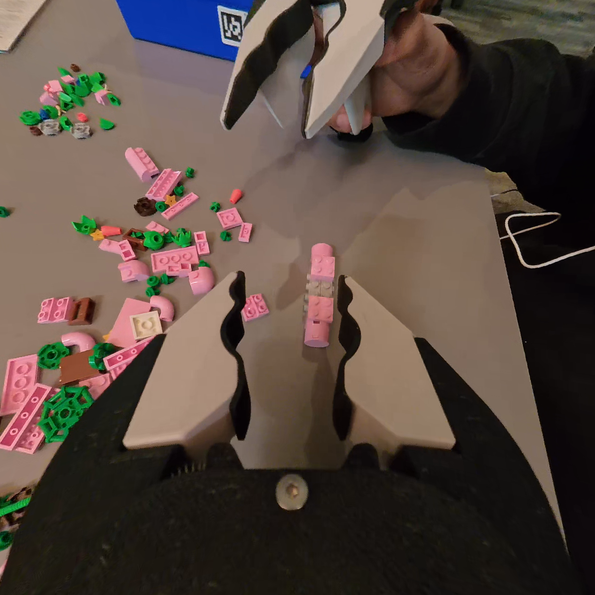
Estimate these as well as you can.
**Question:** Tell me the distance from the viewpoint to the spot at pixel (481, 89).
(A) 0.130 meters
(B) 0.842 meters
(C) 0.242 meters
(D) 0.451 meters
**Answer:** C

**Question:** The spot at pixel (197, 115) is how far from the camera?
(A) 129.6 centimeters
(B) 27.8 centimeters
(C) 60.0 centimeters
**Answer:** B

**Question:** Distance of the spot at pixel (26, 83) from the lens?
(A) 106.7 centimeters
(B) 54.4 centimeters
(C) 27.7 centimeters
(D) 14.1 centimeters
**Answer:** C

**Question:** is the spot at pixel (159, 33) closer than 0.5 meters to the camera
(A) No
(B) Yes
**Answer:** B

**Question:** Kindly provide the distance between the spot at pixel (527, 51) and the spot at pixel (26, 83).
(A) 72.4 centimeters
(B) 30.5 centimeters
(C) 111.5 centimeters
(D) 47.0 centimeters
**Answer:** D

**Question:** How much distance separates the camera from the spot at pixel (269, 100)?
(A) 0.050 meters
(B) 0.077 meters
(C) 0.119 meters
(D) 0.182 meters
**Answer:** D

